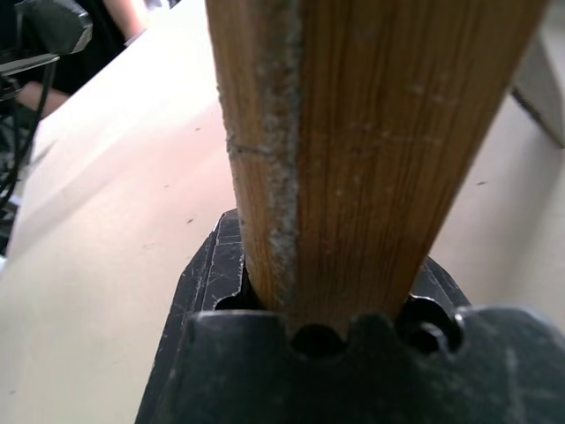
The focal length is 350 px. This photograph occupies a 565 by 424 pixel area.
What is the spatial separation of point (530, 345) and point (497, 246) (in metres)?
0.069

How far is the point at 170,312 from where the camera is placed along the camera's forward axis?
0.065 m

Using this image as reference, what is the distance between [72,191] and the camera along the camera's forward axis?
328mm

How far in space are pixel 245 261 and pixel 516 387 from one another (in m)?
0.047

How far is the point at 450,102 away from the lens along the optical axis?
47 mm

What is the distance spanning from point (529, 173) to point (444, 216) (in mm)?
84

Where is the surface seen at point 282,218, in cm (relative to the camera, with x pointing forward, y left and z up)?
(6.0, -0.1, -0.1)

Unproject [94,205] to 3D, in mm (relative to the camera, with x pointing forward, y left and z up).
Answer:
(287, 152, 5)

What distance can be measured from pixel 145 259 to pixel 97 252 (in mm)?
58

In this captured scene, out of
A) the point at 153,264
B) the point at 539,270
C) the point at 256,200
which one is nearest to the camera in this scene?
the point at 256,200

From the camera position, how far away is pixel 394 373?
0.165ft

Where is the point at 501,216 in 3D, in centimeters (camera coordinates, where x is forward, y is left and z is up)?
(11.5, -7.5, -0.2)

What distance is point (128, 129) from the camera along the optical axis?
1.150 feet

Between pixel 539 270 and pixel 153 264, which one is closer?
pixel 539 270

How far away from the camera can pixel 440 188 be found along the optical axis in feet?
0.183

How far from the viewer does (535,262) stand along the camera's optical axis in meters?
0.103

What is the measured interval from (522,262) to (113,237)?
0.754 feet

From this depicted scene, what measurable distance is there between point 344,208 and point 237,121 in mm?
22

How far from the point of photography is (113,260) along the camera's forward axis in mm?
219

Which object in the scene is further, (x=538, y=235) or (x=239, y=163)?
(x=538, y=235)

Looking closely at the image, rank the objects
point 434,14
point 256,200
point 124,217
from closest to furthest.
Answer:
point 434,14, point 256,200, point 124,217

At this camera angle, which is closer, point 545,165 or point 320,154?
point 320,154

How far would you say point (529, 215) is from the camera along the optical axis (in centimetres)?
11.1
